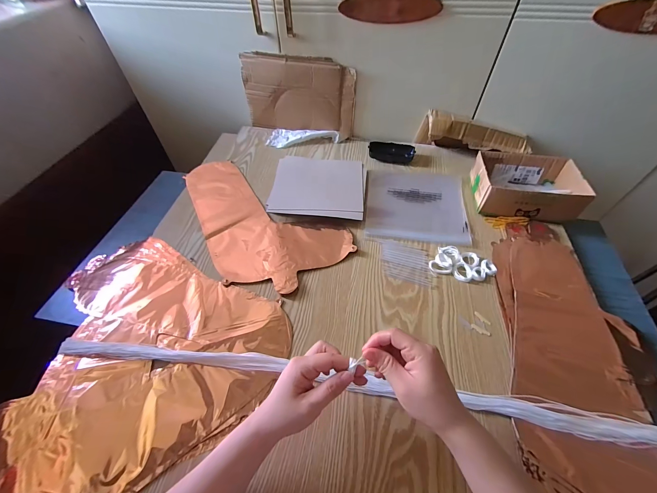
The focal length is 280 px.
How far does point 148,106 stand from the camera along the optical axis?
35.65 inches

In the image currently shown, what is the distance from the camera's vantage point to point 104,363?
0.405m

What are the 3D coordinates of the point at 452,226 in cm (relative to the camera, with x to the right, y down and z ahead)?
(24.7, -3.9, 56.4)

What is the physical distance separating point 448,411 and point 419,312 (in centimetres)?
19.6

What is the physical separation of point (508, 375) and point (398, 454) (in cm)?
18.9

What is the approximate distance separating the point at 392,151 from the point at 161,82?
2.584ft

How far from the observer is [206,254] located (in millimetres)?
535

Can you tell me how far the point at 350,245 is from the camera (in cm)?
52.8

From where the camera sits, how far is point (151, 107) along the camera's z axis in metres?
0.915

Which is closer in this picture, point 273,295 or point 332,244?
point 273,295

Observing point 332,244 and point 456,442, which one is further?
point 332,244

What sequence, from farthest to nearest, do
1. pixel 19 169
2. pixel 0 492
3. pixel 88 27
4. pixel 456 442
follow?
pixel 88 27 > pixel 19 169 > pixel 0 492 > pixel 456 442

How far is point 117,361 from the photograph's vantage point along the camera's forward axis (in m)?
0.407

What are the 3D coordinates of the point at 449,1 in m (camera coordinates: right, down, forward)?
(0.239, -0.484, 0.560)

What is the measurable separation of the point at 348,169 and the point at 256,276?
1.087 feet

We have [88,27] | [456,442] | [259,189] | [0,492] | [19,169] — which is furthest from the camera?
[88,27]

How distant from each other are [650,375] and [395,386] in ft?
1.385

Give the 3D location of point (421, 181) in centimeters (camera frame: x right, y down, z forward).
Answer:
(21.6, -15.1, 65.8)

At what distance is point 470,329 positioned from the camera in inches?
17.27

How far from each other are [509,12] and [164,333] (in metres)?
0.839

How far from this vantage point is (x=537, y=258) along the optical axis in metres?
0.506

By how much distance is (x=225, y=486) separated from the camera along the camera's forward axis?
0.914 ft

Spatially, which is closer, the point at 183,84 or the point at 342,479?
the point at 342,479
